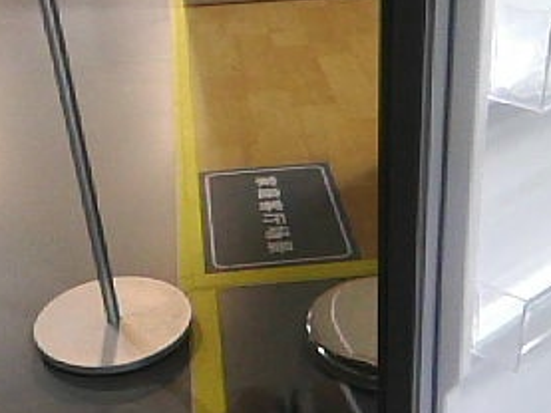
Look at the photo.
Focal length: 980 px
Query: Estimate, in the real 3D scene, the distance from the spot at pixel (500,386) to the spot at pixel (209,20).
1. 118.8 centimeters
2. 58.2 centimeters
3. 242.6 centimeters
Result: 3
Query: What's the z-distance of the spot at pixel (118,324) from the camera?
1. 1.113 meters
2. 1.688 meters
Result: 2
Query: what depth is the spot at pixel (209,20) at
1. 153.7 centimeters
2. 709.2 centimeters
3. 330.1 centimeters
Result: 3
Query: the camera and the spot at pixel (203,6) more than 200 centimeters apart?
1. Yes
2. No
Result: 1
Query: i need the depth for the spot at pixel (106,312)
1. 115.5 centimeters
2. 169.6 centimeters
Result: 2
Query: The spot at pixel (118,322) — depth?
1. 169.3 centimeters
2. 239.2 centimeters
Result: 1
